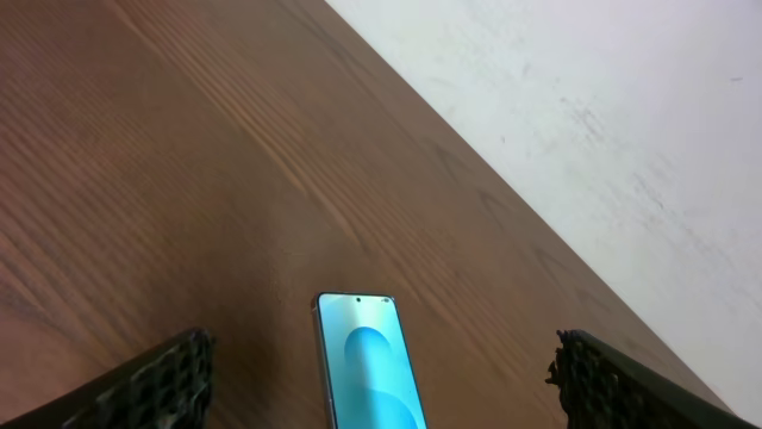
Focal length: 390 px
Question: What left-right and up-down translation of the end effector aligns it with the phone, leaving depth alone?
A: left 0.009 metres, then up 0.131 metres
B: left 0.009 metres, then down 0.131 metres
Answer: B: left 0.009 metres, then down 0.131 metres

Question: Project the fingertip-to-phone vector onto the approach axis: how long is it?
A: 0.104 metres
B: 0.049 metres
C: 0.221 metres
D: 0.023 metres
Answer: A: 0.104 metres

